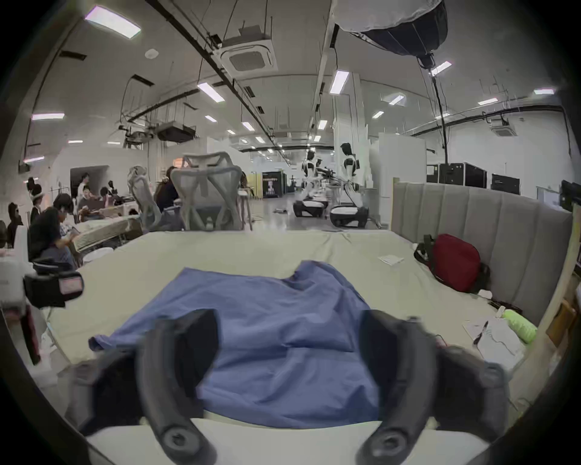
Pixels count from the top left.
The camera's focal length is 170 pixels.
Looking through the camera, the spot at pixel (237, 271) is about 62.4 cm away.
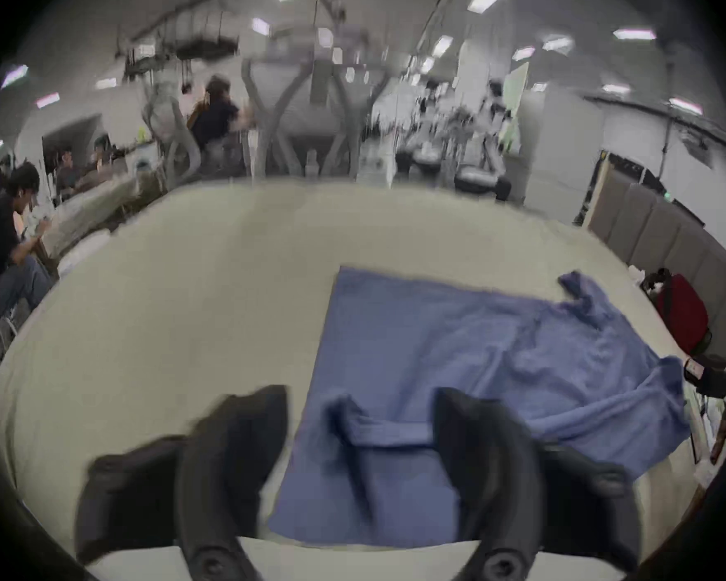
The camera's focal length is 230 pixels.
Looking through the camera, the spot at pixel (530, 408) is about 19.7 cm away.
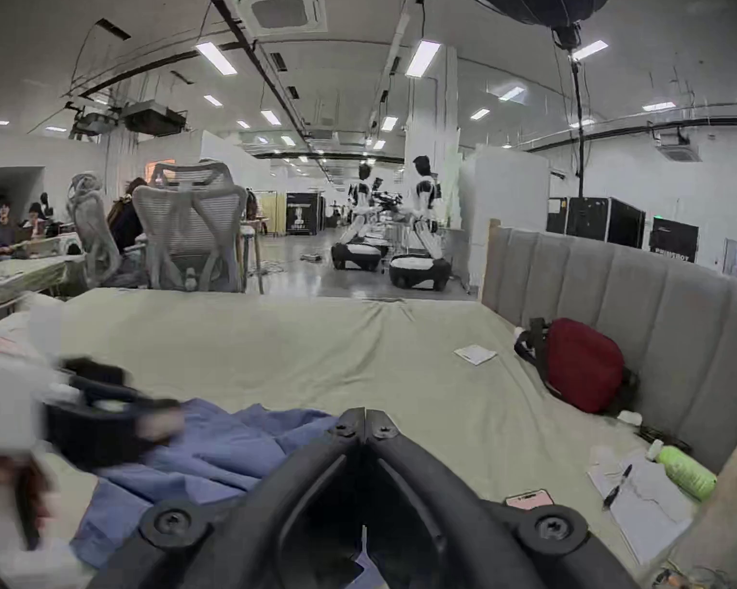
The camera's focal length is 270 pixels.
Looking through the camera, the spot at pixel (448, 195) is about 335.8 cm away.
